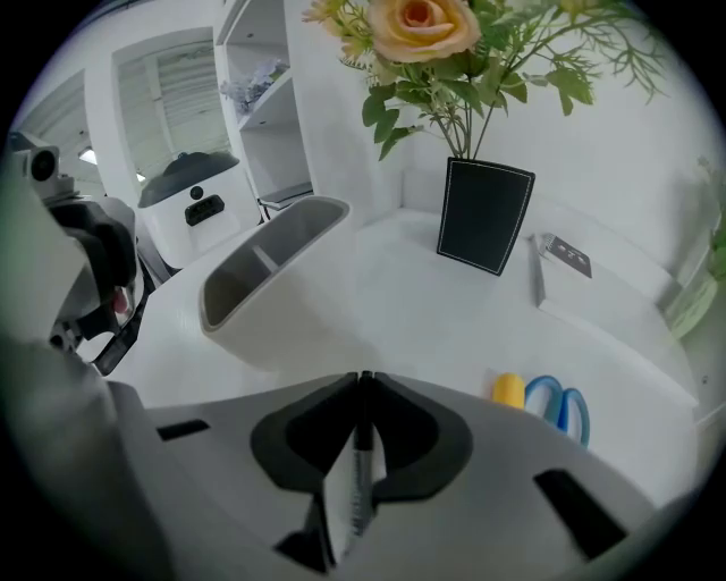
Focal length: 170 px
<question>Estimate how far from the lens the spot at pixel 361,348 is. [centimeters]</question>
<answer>The camera is 13.3 centimeters from the spot at pixel 361,348.</answer>
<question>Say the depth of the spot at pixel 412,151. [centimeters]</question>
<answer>Around 29.9 centimeters.</answer>
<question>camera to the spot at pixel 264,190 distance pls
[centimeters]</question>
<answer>Roughly 36.1 centimeters.</answer>
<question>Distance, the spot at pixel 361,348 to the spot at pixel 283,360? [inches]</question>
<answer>Approximately 2.5 inches.</answer>
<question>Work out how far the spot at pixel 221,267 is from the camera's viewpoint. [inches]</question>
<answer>Approximately 4.9 inches.</answer>
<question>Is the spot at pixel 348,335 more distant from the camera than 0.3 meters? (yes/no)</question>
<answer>no</answer>
